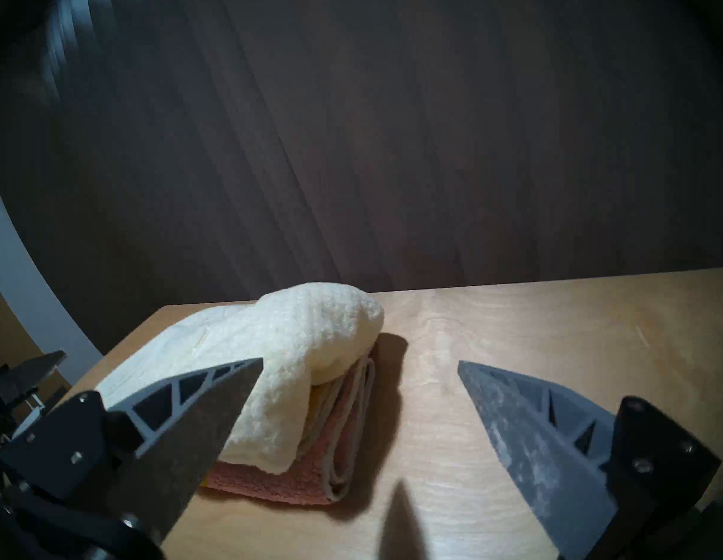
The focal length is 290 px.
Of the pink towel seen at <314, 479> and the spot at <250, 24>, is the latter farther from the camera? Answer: Yep
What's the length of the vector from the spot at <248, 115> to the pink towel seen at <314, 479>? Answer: 103.2 cm
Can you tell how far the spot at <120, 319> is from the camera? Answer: 183.0 cm
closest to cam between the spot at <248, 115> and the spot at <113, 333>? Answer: The spot at <248, 115>
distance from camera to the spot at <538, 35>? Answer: 49.1 cm
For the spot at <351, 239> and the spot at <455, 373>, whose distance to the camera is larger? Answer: The spot at <351, 239>
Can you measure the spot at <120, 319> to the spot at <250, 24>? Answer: 204.9 cm
